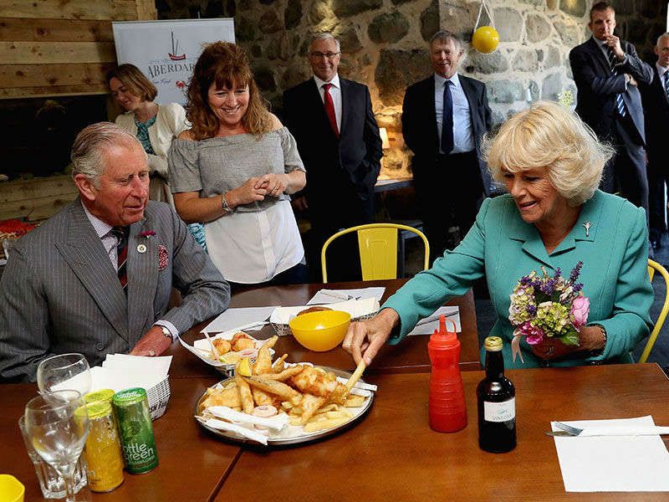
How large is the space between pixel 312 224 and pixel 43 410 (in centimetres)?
394

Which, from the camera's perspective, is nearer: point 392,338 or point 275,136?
point 392,338

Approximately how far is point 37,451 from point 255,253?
1.66m

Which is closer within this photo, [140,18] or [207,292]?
[207,292]

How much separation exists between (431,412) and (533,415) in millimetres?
204

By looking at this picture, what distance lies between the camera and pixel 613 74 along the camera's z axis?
5.24 metres

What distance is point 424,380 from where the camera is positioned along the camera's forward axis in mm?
1497

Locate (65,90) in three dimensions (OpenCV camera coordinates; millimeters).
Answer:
(-2042, -1216, 5000)

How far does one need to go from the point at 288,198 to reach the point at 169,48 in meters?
2.61

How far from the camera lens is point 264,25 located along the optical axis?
19.6 ft

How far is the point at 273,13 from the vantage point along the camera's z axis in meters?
5.88

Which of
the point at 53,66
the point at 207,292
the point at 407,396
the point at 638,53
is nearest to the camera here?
the point at 407,396

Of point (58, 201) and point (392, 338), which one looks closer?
point (392, 338)

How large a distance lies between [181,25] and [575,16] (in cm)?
372

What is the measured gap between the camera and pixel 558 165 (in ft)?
5.52

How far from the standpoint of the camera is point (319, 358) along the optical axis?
1.71 meters

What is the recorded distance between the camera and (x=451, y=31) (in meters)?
5.19

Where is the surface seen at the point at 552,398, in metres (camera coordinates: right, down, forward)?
(0.45, 0.30, 1.35)

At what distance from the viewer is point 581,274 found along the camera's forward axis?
1752mm

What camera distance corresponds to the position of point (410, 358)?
64.6 inches

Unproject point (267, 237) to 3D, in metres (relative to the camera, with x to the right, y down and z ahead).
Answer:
(-0.28, -0.06, 2.72)

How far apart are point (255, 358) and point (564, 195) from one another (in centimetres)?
89

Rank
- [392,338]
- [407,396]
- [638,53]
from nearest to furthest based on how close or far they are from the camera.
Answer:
[407,396] < [392,338] < [638,53]
